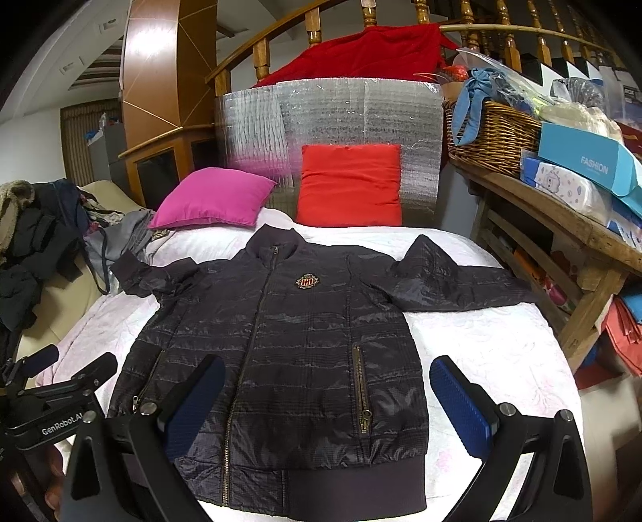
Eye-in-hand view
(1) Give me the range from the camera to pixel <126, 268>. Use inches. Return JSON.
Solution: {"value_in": 23.2}
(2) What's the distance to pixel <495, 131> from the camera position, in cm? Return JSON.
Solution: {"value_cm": 47.5}
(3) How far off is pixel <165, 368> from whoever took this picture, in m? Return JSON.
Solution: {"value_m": 0.334}
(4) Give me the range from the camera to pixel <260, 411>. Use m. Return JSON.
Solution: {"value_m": 0.273}
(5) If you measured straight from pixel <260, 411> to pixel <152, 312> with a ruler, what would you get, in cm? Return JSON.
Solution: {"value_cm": 39.4}
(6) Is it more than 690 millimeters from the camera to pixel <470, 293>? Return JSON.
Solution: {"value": false}
